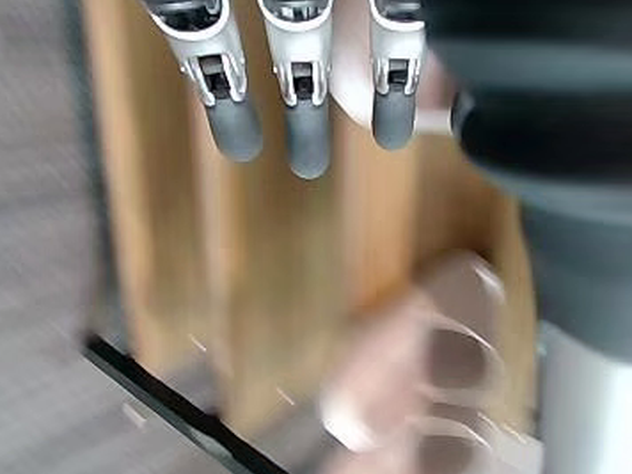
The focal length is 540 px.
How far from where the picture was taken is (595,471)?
0.08 metres

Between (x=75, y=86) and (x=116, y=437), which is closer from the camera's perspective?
(x=75, y=86)

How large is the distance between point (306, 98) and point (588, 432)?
11.7 centimetres

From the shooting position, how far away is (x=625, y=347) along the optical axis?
0.07 m

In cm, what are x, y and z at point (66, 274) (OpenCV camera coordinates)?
(-32.2, 4.8, 70.7)

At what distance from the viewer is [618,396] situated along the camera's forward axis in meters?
0.07

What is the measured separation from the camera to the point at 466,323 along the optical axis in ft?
1.44

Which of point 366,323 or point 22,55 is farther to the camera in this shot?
point 22,55

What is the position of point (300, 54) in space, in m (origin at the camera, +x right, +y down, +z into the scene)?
(-0.004, -0.049, 0.144)

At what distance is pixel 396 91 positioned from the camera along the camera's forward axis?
160 millimetres

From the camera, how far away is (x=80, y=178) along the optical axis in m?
0.69

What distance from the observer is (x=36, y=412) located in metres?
0.73

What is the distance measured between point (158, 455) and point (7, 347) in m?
0.34

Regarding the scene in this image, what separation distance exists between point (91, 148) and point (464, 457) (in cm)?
55.8

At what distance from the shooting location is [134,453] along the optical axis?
85.9 centimetres

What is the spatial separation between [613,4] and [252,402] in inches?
22.42

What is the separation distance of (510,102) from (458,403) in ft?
1.47

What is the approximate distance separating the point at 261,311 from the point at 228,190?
13.4 centimetres

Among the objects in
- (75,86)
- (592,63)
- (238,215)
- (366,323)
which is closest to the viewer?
(592,63)

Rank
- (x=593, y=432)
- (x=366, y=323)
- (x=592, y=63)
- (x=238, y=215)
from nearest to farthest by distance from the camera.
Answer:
(x=592, y=63)
(x=593, y=432)
(x=366, y=323)
(x=238, y=215)

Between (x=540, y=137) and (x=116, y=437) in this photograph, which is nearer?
(x=540, y=137)

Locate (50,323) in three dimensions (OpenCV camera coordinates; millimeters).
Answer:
(-342, 112, 707)

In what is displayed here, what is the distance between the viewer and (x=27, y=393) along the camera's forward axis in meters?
0.71
